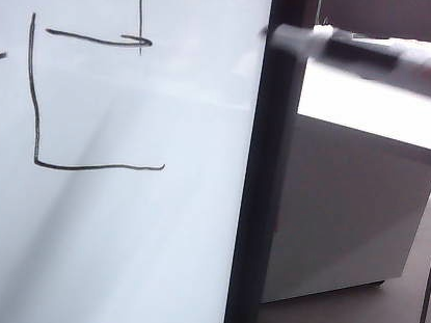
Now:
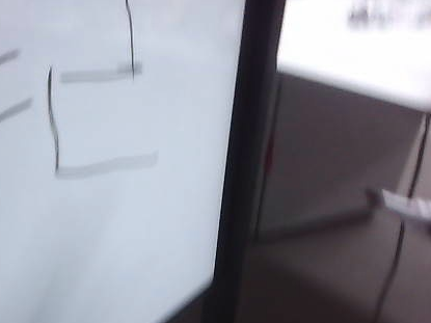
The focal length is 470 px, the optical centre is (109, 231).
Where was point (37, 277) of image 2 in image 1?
[3, 303]
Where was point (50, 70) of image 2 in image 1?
[33, 18]
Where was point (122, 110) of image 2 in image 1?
[124, 96]
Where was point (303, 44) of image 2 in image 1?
[315, 100]
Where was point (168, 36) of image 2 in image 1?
[186, 15]
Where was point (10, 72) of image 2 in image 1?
out of view
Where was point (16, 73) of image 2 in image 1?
out of view
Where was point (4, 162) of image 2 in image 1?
out of view
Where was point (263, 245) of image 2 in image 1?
[267, 314]
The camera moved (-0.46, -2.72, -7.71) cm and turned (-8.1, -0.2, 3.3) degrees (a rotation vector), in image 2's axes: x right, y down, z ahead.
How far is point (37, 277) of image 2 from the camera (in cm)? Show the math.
In image 1: (3, 303)
Lens distortion: small
Corrected for the turn = (3, 303) rotated by (8.1, 0.2, -3.3) degrees = (8, 242)
Disparity in y = 242 - 277 = -35 px
Pixels from centre = 242 - 231 = 11 px
Depth = (focal length * move down - pixels from centre * move ahead) / disparity = (470 * (-2.72) - 11 * (-7.71)) / (-35) = (-1278.4 - (-84.81)) / (-35) = -1193.59 / (-35) = 34.1 cm
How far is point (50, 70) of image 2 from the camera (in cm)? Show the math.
In image 1: (33, 18)
Lens distortion: small
Corrected for the turn = (33, 18) rotated by (8.1, 0.2, -3.3) degrees = (14, -63)
Disparity in y = -63 - 70 = -133 px
Pixels from centre = -63 - 231 = -294 px
Depth = (focal length * move down - pixels from centre * move ahead) / disparity = (470 * (-2.72) - (-294) * (-7.71)) / (-133) = (-1278.4 - 2266.74) / (-133) = -3545.14 / (-133) = 26.7 cm
